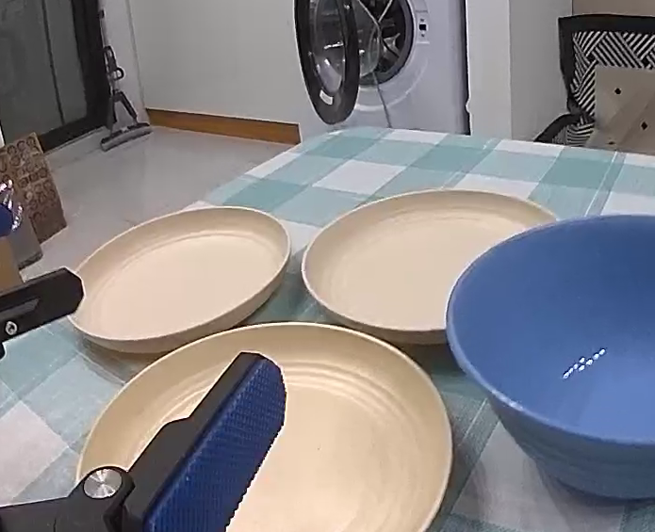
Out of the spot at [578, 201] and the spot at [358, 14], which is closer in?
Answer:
the spot at [578, 201]
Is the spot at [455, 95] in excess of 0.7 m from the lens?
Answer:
yes
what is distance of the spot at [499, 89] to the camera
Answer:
1.44 m
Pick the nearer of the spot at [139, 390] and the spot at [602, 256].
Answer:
the spot at [602, 256]
